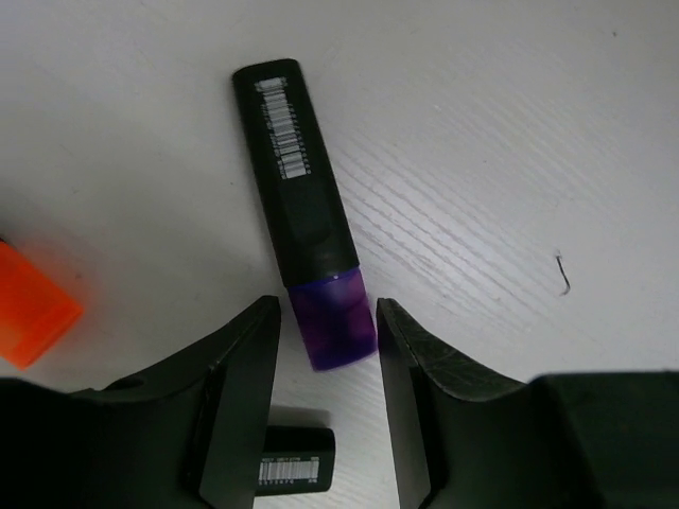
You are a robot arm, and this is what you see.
Q1. How far apart, point to point, are the table located at column 509, row 127 and the marker located at column 300, row 202? Answer in a sentence.
A1. The table located at column 509, row 127 and the marker located at column 300, row 202 are 9.1 cm apart.

Q2. Is the marker located at column 300, row 202 more than 1 cm wide, edge to edge?
A2. Yep.

Q3. How long is it, the marker located at column 300, row 202? Answer in a sentence.
A3. At its longest, the marker located at column 300, row 202 measures roughly 10.7 cm.

Q4. How do the marker located at column 300, row 202 and the table located at column 509, row 127 compare, which is closer to the camera? Answer in a sentence.
A4. Comparing the marker located at column 300, row 202 with the table located at column 509, row 127, the nearer to the camera is the marker.

